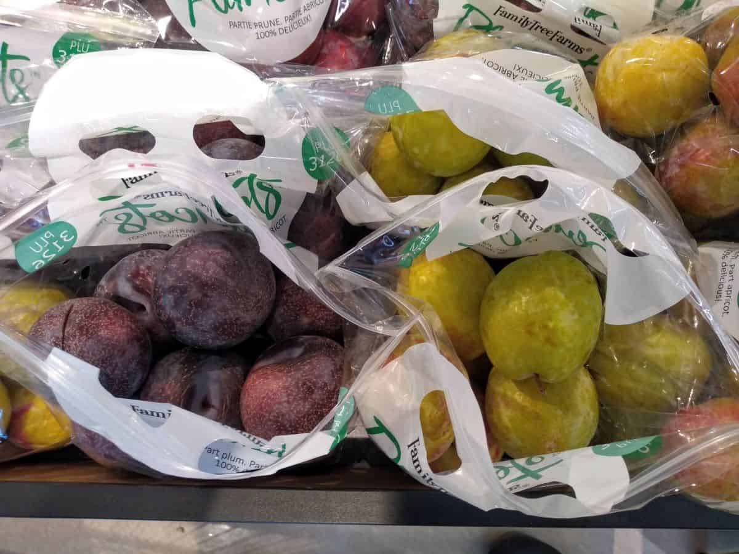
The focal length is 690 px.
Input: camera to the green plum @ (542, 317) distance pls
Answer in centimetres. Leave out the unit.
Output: 31.1
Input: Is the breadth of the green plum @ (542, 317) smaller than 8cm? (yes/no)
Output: Yes
